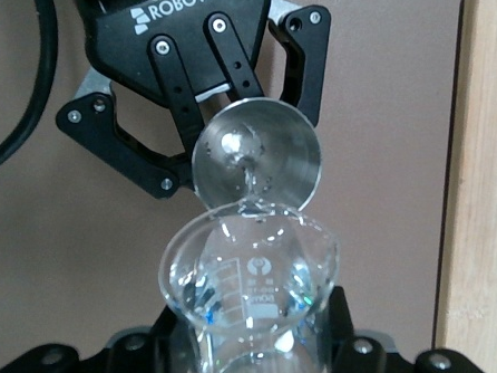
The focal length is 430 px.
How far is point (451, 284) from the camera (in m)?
0.322
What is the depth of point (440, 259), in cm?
33.6
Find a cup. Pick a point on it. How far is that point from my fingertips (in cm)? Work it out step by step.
Where the fingertips would meet: at (263, 308), depth: about 16.4 cm
Cup: at (259, 153), depth: about 16.9 cm
Ahead = object depth - fingertip depth = 16.9 - 16.4 = 0.5 cm
Right of the fingertips: about -0.2 cm
Down from the fingertips: about -5.9 cm
Straight-line distance = sqrt(ahead^2 + right^2 + down^2) = sqrt(0.5^2 + (-0.2)^2 + (-5.9)^2) = 5.9 cm
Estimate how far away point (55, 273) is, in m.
0.294
